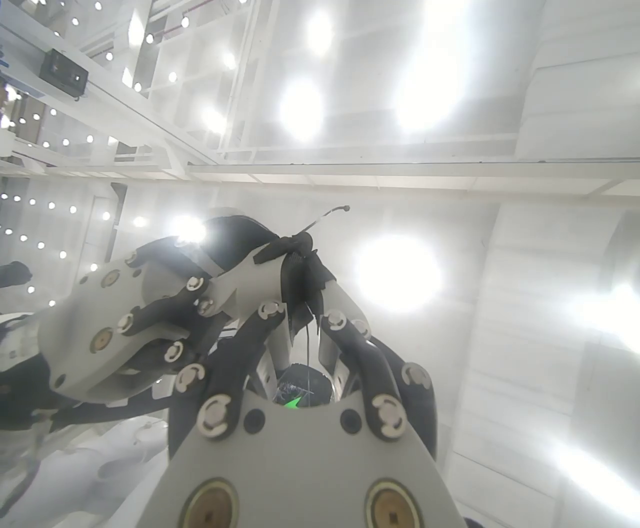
<question>Estimate the real-world distance between point <232, 370> and point <370, 257>. Use m. Roughly is fine.</question>
<answer>3.6</answer>
<question>Estimate the real-world distance between point <69, 411> and point <105, 78>. Use m. Roughly is fine.</question>
<answer>6.2</answer>
<question>Estimate the real-world distance between point <449, 326> and point <509, 488>. Use m. Roughly is fine.</question>
<answer>1.8</answer>
